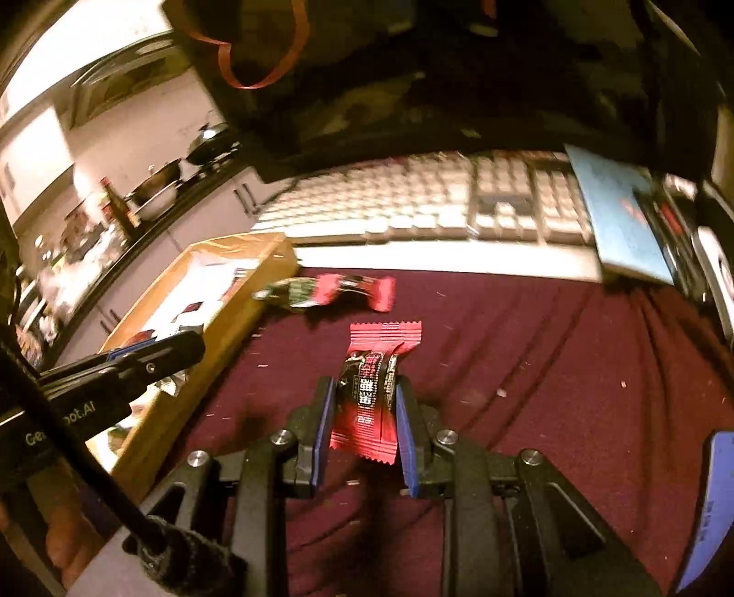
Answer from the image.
Give an estimate of the distance between point (219, 321) and the box at (220, 331). Reply in plain English. Answer: 0.8 centimeters or so.
Compute the depth of the box at (220, 331) in camera coordinates. Reply in plain English. Answer: Estimated at 21.3 centimeters.
quick q: point (295, 164) under 18 centimeters from the cam? Reply YES or NO. Answer: NO.
Compare the depth of point (562, 270) and point (468, 447). Which is farther? Reply in plain English. Answer: Point (562, 270) is farther.
What's the depth of point (443, 481) in this frame? Reply in plain English. Answer: I'd say 6.5 centimeters.
How far away from the viewer does point (553, 394) sit? Reply in plain English. Answer: The depth is 12.7 centimeters.
Depth to point (219, 321), please. Reply in plain English. Answer: 21.1 centimeters, roughly.
